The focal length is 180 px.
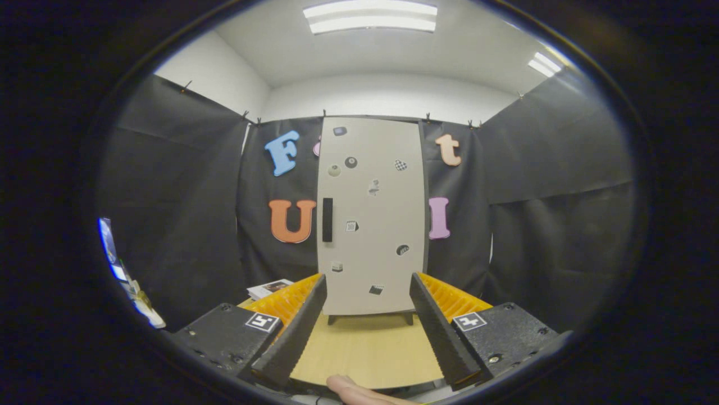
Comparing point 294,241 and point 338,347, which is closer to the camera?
point 338,347

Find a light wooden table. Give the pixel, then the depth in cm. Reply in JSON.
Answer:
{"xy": [365, 343], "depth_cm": 51.0}

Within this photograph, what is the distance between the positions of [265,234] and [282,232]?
0.428 feet

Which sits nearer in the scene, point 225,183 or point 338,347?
point 338,347

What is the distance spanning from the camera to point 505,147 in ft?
2.996

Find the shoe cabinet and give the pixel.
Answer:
[371,214]

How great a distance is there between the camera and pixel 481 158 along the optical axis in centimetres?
118.6

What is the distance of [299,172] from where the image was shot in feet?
3.700

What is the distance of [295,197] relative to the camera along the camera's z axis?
1.108m

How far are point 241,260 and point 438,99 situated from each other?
2366 mm

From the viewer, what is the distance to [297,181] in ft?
3.677

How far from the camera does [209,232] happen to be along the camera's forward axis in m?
0.811

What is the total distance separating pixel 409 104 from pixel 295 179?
1.335 m

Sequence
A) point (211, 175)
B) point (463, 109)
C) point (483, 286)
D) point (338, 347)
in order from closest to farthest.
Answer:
point (338, 347) < point (211, 175) < point (483, 286) < point (463, 109)

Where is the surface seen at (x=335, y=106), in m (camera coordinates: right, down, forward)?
(-0.293, -1.211, 1.583)

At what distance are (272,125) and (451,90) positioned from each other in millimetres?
1835

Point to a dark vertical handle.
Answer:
(327, 220)

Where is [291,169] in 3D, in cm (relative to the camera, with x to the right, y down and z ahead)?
(-48.2, -31.1, 113.2)

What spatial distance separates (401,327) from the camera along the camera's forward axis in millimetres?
619

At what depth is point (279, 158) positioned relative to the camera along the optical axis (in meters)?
1.138
